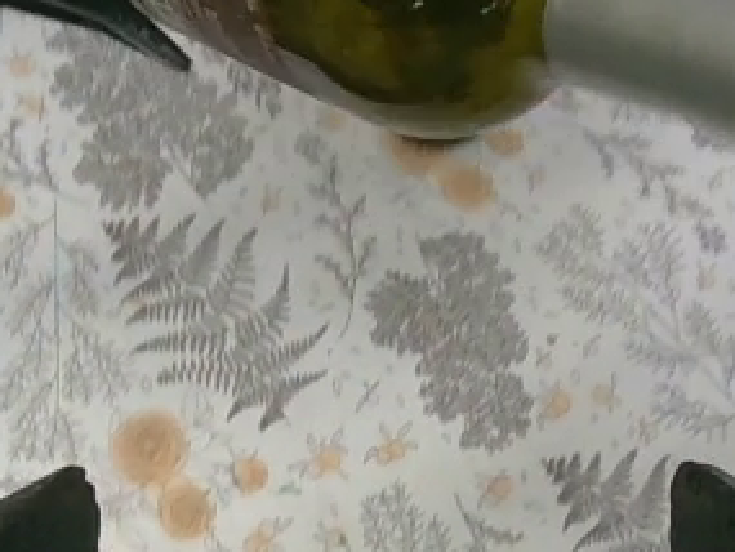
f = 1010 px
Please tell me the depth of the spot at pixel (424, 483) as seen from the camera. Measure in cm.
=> Approx. 54.4cm
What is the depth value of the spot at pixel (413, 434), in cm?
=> Approx. 55.4cm
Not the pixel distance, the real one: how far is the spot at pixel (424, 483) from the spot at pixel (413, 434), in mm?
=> Approx. 28mm
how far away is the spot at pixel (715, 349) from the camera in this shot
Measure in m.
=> Approx. 0.576m
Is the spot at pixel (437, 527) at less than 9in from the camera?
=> No
